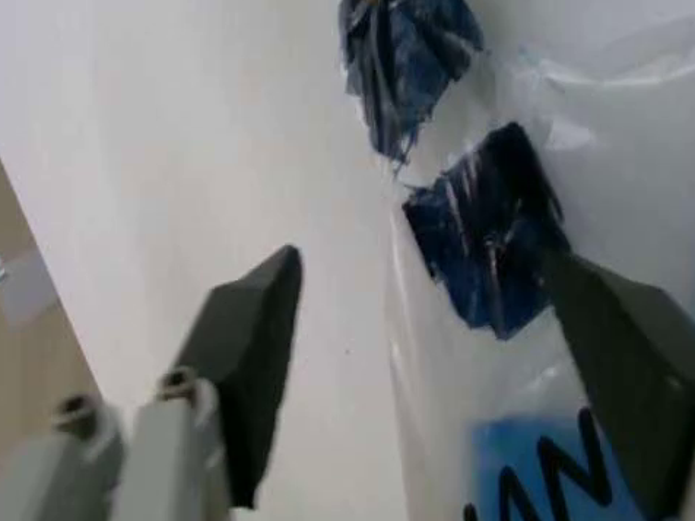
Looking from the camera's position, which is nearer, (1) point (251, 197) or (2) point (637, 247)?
(2) point (637, 247)

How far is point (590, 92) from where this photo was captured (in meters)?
0.127

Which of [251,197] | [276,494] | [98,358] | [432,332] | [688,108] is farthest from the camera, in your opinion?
[98,358]

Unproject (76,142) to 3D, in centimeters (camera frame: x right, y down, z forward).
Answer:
(-27.4, -9.0, 49.7)

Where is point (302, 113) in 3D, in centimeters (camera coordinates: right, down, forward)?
(-2.1, -5.1, 22.4)

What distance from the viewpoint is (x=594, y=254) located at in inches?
5.39

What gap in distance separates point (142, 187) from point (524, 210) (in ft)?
1.113

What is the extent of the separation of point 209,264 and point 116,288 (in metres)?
0.251

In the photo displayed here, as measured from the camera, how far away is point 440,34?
0.140 meters

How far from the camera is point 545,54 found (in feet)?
0.439

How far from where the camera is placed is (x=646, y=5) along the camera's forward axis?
4.47 inches

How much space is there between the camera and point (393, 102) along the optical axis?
14.6cm

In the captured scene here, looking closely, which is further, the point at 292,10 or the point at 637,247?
the point at 292,10

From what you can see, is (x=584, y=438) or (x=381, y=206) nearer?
(x=584, y=438)

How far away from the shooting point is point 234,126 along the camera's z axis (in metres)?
0.271

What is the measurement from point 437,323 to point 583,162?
7.8 cm

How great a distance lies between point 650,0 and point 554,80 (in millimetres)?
27

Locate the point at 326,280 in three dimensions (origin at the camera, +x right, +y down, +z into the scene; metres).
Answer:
(-0.011, 0.008, 0.246)

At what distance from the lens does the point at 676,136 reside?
115 mm

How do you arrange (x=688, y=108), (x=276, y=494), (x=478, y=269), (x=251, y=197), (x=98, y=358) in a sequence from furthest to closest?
(x=98, y=358), (x=276, y=494), (x=251, y=197), (x=478, y=269), (x=688, y=108)

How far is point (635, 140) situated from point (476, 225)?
0.150ft

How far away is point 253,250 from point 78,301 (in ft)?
1.744

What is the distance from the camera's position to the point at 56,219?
2.173 ft
